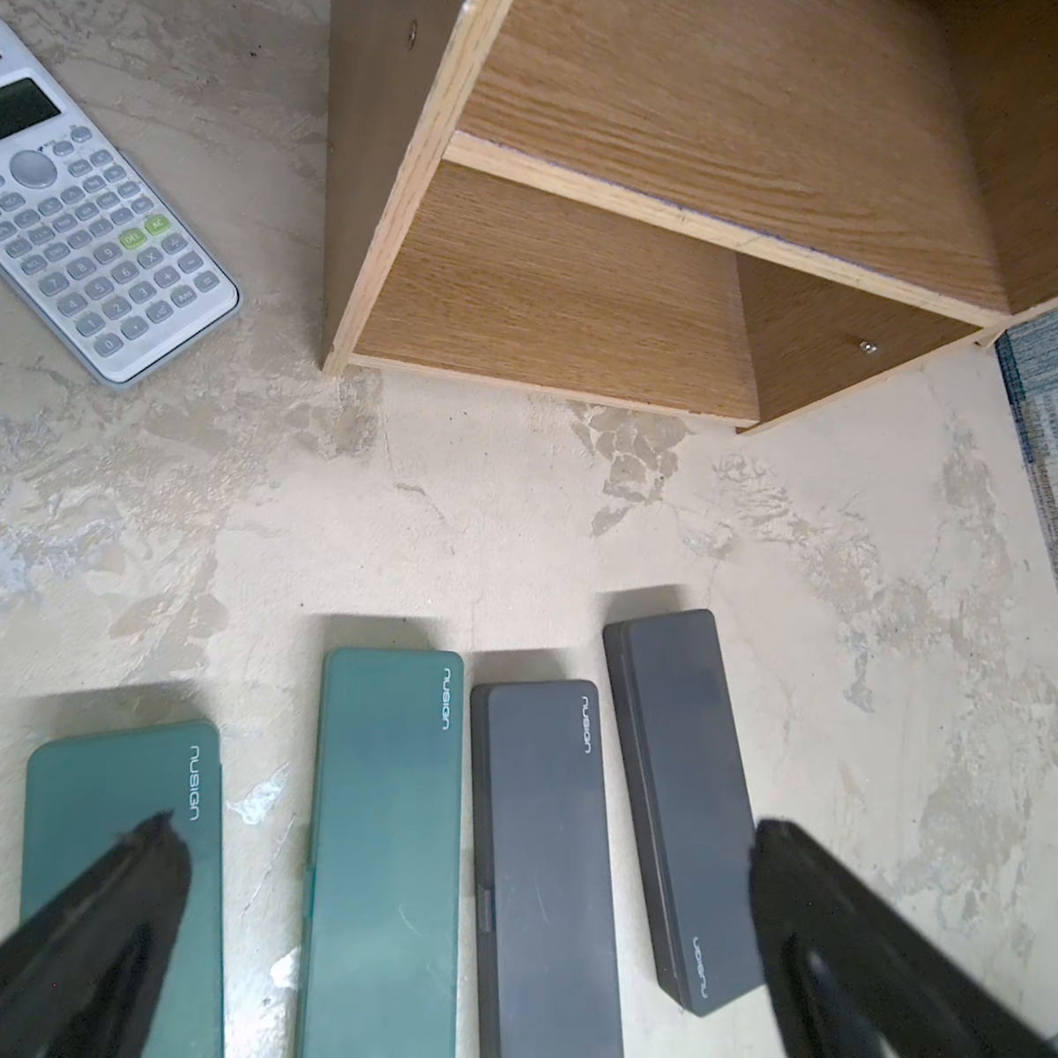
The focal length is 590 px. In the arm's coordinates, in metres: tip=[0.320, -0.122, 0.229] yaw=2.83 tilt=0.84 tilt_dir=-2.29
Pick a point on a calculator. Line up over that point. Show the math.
Calculator: at (39, 197)
Going straight down, the gripper lands at: (293, 752)
Gap right in the image ~ -0.135 m
Gap up in the image ~ 0.230 m
Image right, in the arm's axes = (cos(yaw), sin(yaw)) = (cos(2.83), sin(2.83)) = (-0.952, 0.307)
Image up, in the arm's axes = (-sin(yaw), cos(yaw)) = (-0.307, -0.952)
Move = gap right * image right + gap up * image up = -0.135 * (-0.952, 0.307) + 0.230 * (-0.307, -0.952) = (0.058, -0.260) m
Goal = tip + move = (0.320, -0.122) + (0.058, -0.260) = (0.378, -0.382) m
Length of the move = sqrt(0.058**2 + (-0.260)**2) = 0.266 m
Lined up to begin with (within 0.02 m)? 0.266 >= 0.02, so no
